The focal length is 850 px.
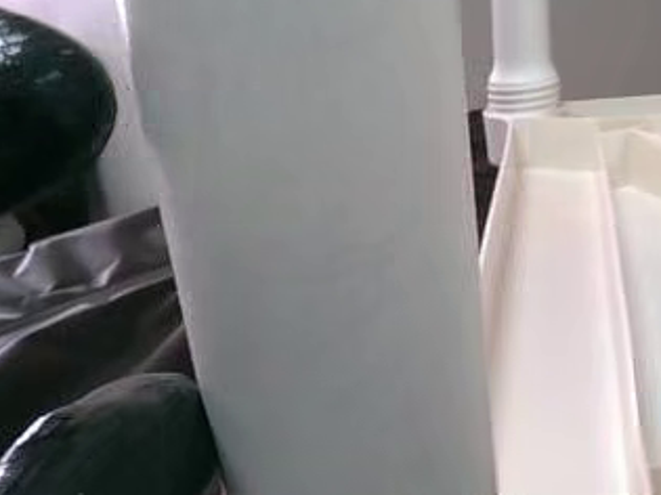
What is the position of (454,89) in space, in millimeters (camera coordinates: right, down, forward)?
(12, -15, 80)

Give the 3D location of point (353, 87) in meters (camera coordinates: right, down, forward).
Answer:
(0.002, -0.014, 0.077)

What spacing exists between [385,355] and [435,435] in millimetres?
11

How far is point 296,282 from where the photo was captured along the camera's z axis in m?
0.081

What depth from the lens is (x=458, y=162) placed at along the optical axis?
8.2 centimetres

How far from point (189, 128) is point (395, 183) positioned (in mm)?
19

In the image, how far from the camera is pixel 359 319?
0.082 m

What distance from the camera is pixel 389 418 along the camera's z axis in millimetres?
86

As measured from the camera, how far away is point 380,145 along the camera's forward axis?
7.7cm

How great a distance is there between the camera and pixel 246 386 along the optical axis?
3.40 inches

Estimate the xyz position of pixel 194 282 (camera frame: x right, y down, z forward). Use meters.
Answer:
(-0.013, 0.004, 0.085)

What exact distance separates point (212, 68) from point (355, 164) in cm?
1.5

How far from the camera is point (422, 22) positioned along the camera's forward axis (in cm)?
7.8

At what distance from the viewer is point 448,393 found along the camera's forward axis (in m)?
0.087

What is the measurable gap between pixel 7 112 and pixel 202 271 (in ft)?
0.074

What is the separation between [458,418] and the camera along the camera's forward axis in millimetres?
89
